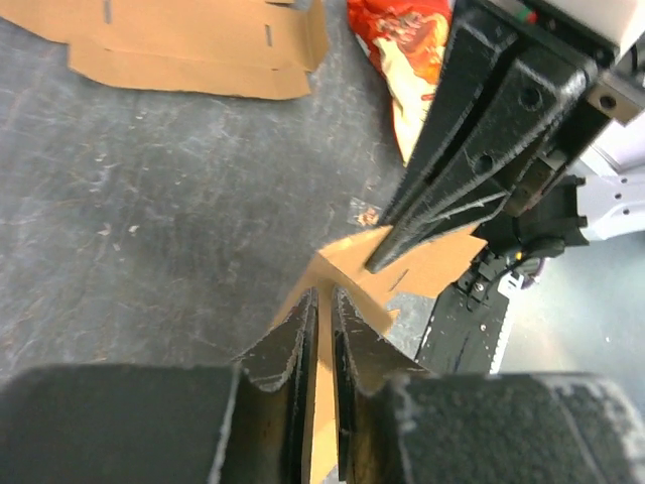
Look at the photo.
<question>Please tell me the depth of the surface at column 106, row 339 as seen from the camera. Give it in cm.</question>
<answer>35.8</answer>
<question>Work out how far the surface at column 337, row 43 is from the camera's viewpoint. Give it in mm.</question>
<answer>527</answer>
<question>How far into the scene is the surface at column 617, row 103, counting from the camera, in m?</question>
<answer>0.136</answer>
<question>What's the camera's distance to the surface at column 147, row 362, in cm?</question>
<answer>36.9</answer>
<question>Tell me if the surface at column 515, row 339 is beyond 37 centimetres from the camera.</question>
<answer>yes</answer>
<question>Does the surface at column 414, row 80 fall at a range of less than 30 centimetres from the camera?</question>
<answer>no</answer>
